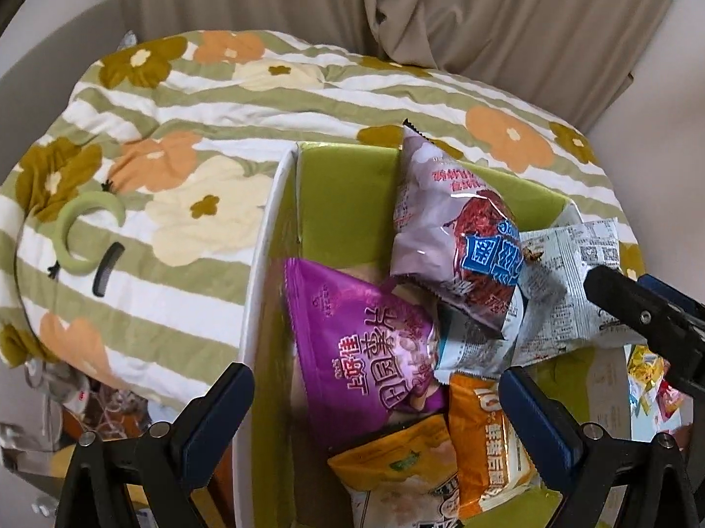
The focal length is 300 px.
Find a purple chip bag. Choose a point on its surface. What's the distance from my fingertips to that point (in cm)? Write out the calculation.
Where the fingertips would meet: at (378, 364), depth ~ 13.1 cm
Purple chip bag: at (368, 346), depth ~ 17.5 cm
Ahead = object depth - fingertip depth = 17.5 - 13.1 = 4.4 cm
Right of the fingertips ~ -0.6 cm
Down from the fingertips ~ 0.1 cm
Distance = sqrt(ahead**2 + right**2 + down**2) = sqrt(4.4**2 + (-0.6)**2 + 0.1**2) = 4.4 cm
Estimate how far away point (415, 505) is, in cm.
14.9
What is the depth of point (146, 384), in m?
0.395
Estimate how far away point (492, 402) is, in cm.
18.7
